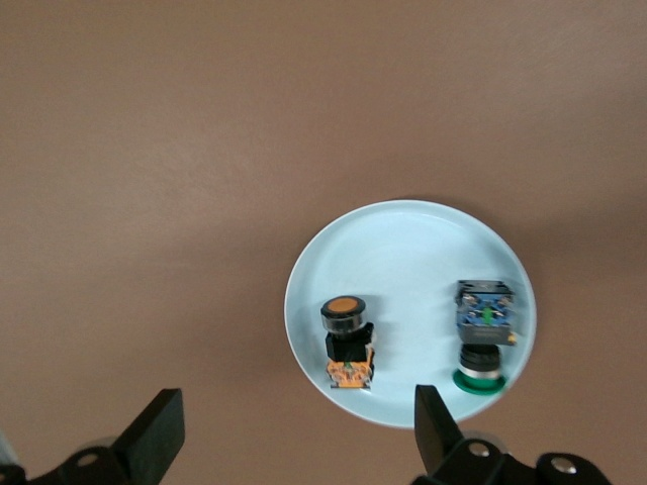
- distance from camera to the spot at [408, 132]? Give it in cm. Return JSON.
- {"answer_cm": 28.0}
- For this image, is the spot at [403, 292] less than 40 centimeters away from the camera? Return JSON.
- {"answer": true}
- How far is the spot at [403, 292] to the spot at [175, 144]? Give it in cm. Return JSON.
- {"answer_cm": 21.8}
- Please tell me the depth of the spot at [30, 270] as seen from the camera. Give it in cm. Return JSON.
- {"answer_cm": 37.6}
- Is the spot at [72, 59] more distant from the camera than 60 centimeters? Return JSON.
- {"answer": false}
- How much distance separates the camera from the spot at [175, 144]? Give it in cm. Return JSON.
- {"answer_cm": 31.6}
